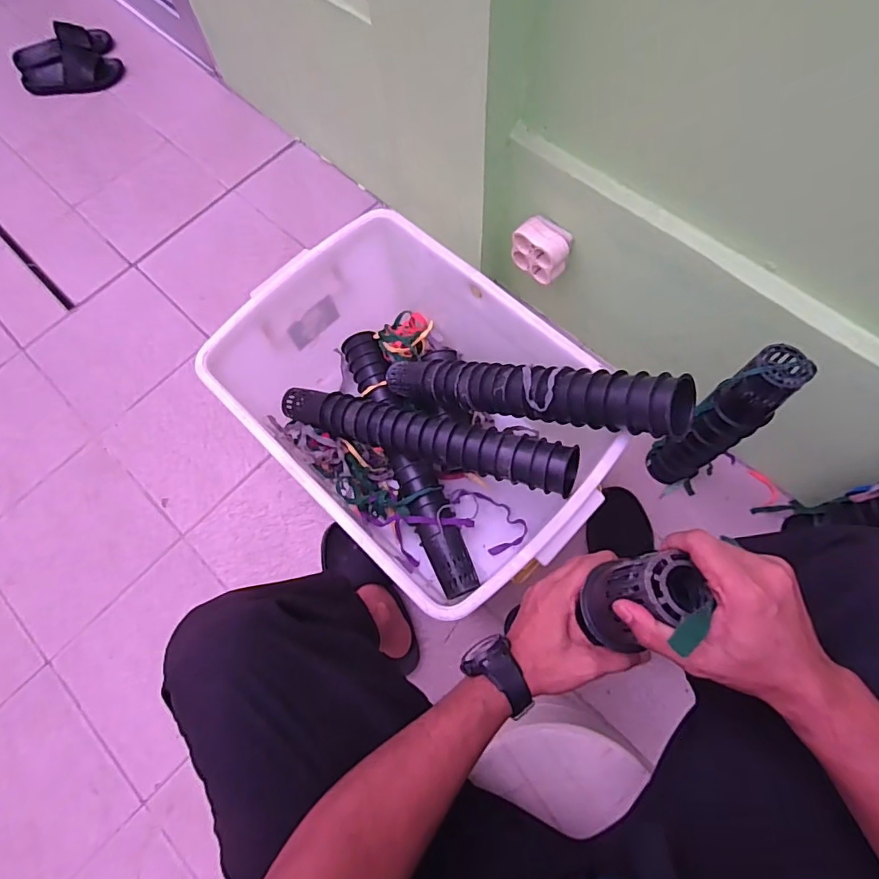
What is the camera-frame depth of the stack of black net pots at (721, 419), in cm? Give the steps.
Edge pixels: (657, 481), (801, 351)
True span across the view ≈ 29.8 cm
Apparent span = √((801 - 657)² + (481 - 351)²) = 194 px
Focal length ≈ 510 px
Depth = focal length × true span / apparent span = 510 × 29.8 / 194 = 78.3 cm
